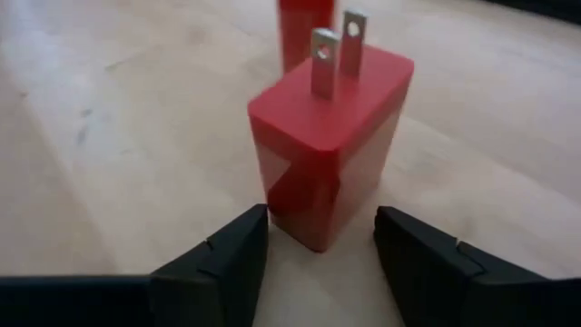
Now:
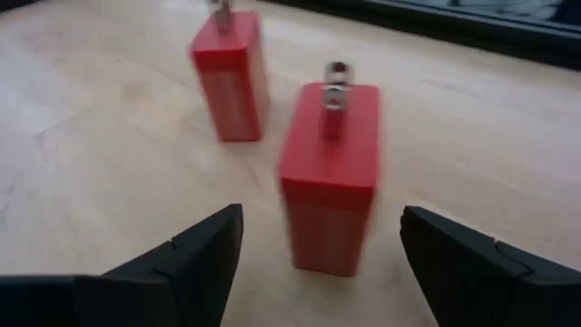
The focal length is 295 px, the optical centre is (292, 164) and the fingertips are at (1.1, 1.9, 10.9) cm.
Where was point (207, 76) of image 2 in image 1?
[287, 14]
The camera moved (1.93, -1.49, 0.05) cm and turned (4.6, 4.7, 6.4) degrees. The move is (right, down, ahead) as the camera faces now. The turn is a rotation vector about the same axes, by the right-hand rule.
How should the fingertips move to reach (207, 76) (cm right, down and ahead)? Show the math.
Same point in image 1: (287, 14)
Lens distortion: small
With the camera's turn undone = (287, 14) rotated by (-4.6, -4.7, -6.4) degrees = (248, 45)
Parallax in x = 248 - 207 = 41 px
Pixels from centre = 248 - 292 = -44 px
Depth = (focal length * move right - pixels from centre * move ahead) / parallax = (295 * 1.93 - (-44) * 0.05) / 41 = (569.35 - (-2.2)) / 41 = 571.55 / 41 = 13.9 cm
Right of the camera = (x - centre x) * depth / focal length = (207 - 292) * 13.9 / 295 = -4.0 cm
Down from the camera = (y - centre y) * depth / focal length = (76 - 164) * 13.9 / 295 = -4.1 cm
From the fingertips = (right, down, depth) - fingertips = (-4.0, -4.1, 13.9) - (1.1, 1.9, 10.9) = (-5.1, -6.0, 3.0) cm
Between the fingers? no
